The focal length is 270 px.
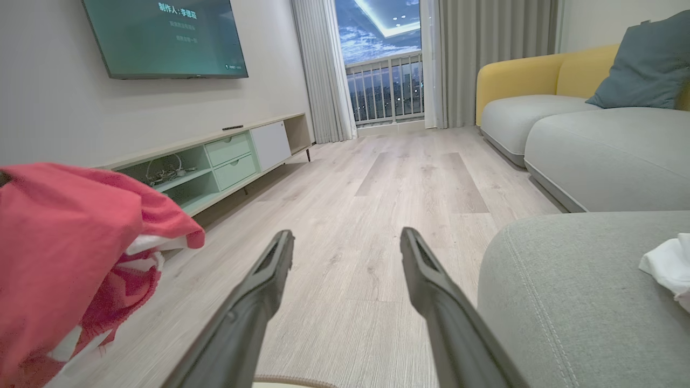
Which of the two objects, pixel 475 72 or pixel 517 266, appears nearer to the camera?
pixel 517 266

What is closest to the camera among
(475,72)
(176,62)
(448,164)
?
(176,62)

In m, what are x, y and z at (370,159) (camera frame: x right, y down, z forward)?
(0.245, -0.331, 2.550)

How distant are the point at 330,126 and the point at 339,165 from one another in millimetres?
1478

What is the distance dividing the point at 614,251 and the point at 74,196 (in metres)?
0.56

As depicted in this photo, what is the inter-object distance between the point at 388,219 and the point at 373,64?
3029 millimetres

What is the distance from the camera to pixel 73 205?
0.623 feet

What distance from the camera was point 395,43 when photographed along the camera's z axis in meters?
3.54

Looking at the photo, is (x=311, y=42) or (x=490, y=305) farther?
(x=311, y=42)

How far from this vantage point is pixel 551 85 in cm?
233.4

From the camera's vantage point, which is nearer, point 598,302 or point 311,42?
point 598,302

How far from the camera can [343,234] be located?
1.26m

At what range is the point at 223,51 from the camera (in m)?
2.00

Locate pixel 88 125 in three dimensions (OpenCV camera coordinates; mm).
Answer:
(-1195, -324, 1212)

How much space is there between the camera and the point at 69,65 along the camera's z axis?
113.6 cm

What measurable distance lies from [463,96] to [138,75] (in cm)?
335.2

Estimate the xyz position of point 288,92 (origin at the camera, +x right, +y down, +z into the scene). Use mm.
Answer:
(-668, -1212, 3186)

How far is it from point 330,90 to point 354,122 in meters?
0.60

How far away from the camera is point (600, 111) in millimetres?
1204

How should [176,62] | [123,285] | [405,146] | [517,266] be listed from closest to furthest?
[123,285]
[517,266]
[176,62]
[405,146]

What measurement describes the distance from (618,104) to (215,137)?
2.12 m

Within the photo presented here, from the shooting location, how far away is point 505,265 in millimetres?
399

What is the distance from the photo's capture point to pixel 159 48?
4.873ft
